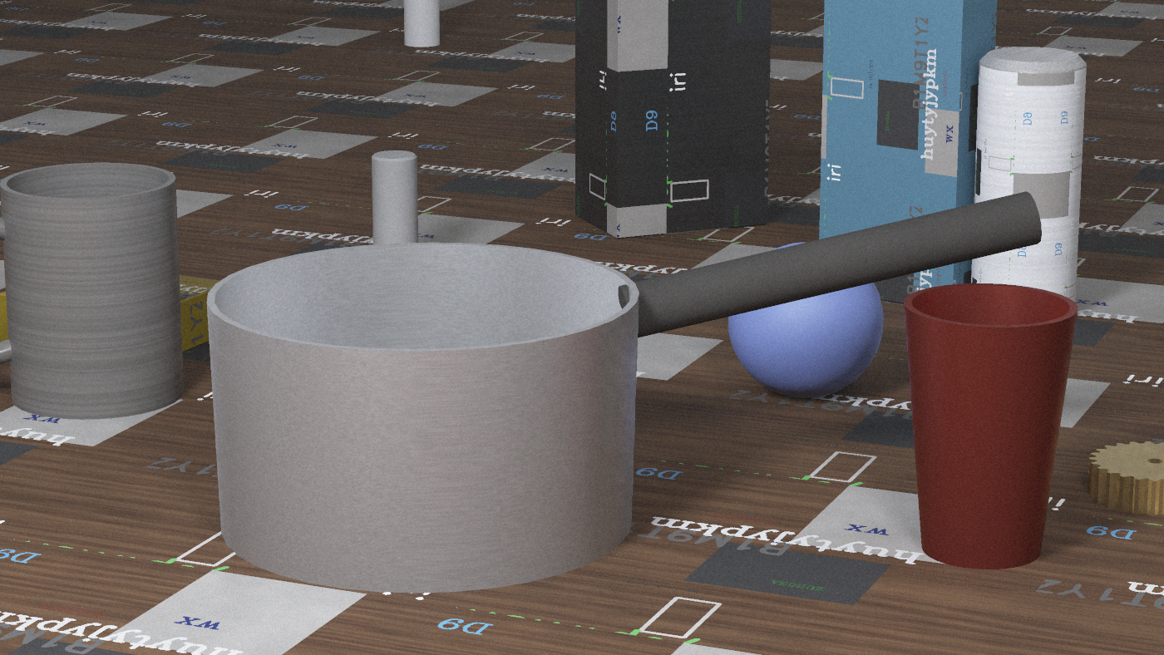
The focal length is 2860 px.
farther from viewpoint the cylinder @ x=394, y=197 vs the cup @ x=986, y=416: the cylinder
estimated depth of the ball @ x=810, y=341: 1.28 metres
depth at the spot at pixel x=579, y=532: 1.09 metres
depth offset the spot at pixel x=657, y=223 relative to the spot at pixel x=228, y=447: 0.52 metres
camera range to the spot at pixel x=883, y=59: 1.46 metres
measured depth of the can @ x=1033, y=159: 1.42 metres
the ball @ x=810, y=341–the spot at pixel x=883, y=59 distance: 0.23 metres
